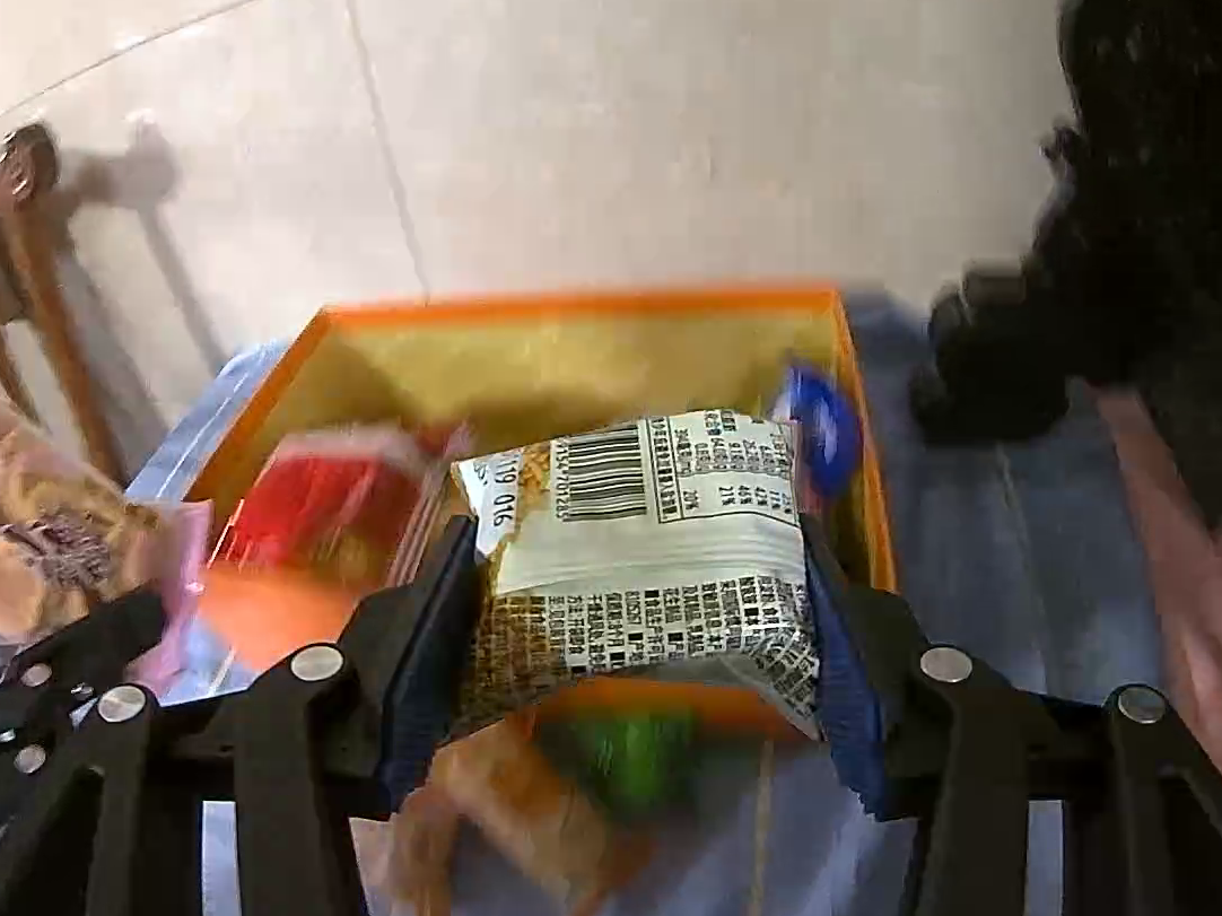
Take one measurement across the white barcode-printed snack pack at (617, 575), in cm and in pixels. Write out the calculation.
True span ~ 5.0 cm
Opposite edges: (488, 578), (804, 571)
Span in the image = sqrt((804 - 488)**2 + (578 - 571)**2) = 316 px
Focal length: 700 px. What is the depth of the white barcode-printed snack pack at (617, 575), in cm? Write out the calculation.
Depth = focal length * true span / span in the image = 700 * 5.0 / 316 = 11.1 cm
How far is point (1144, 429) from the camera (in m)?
0.38
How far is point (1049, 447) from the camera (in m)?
0.39
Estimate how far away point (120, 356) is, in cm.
66.4
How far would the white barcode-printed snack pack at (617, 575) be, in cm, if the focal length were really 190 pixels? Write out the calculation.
Depth = focal length * true span / span in the image = 190 * 5.0 / 316 = 3.0 cm
